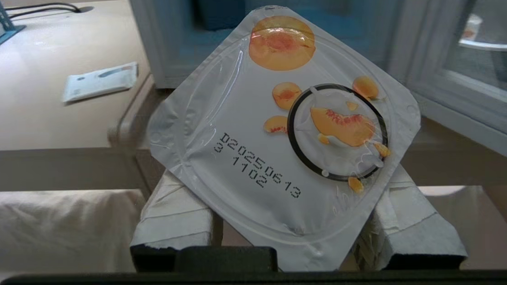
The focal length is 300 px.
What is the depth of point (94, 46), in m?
0.660
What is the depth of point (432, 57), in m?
0.347
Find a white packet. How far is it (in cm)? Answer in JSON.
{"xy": [101, 82], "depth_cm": 51.8}
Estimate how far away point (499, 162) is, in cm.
38.7
